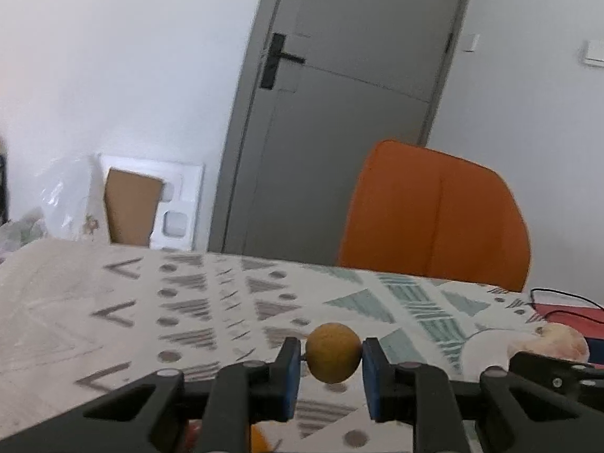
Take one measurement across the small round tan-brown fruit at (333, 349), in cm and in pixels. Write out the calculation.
Actual size ≈ 2.4 cm
Edges: (333, 323), (333, 384)
Size in pixels = 384 - 323 = 61 px
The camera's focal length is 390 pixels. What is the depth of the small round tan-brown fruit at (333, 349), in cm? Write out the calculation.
Depth = focal length × actual size / size in pixels = 390 × 2.4 / 61 = 15.3 cm
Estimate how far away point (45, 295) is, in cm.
29.4
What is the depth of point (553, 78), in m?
1.06
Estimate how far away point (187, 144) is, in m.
1.48
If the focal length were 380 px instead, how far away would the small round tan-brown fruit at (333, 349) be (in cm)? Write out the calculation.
Depth = focal length × actual size / size in pixels = 380 × 2.4 / 61 = 15.0 cm
